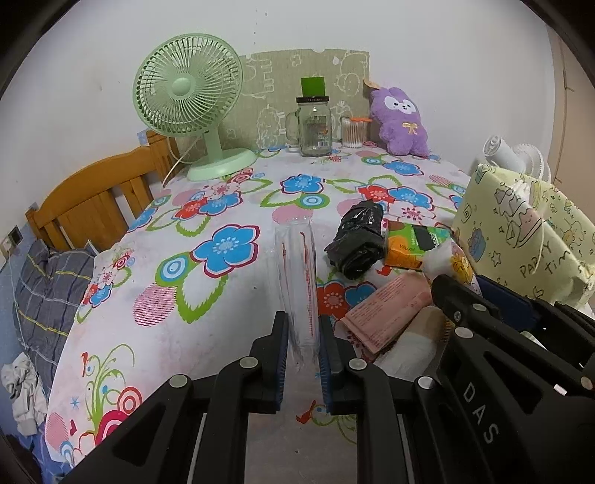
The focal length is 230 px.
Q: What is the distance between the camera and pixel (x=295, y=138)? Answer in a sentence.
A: The camera's distance to pixel (x=295, y=138) comes out to 22.1 inches.
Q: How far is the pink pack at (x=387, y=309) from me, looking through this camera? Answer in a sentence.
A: The distance between the lens and the pink pack at (x=387, y=309) is 6.5 inches.
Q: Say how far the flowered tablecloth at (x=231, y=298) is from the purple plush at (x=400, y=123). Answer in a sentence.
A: The direct distance between the flowered tablecloth at (x=231, y=298) and the purple plush at (x=400, y=123) works out to 20.9 inches.
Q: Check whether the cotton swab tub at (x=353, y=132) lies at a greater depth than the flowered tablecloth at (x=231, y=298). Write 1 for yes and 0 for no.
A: 1
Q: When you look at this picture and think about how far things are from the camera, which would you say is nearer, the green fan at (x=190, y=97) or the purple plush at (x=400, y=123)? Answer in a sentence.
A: Measured from the camera, the closer of the green fan at (x=190, y=97) and the purple plush at (x=400, y=123) is the green fan.
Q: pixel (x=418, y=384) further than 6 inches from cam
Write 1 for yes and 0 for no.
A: 0
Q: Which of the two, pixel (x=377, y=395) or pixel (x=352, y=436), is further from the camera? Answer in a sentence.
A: Depth comparison of pixel (x=377, y=395) and pixel (x=352, y=436): the farther is pixel (x=352, y=436).
